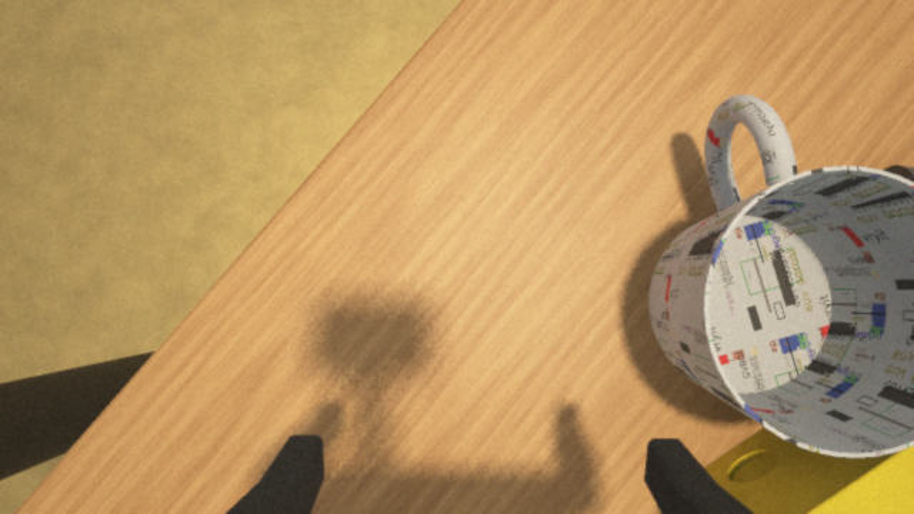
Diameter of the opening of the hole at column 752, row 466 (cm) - 2.1cm
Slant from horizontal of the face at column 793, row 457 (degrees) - 90°
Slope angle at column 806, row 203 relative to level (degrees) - 85°
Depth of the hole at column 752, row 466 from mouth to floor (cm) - 0.3cm
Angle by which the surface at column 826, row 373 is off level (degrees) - 85°
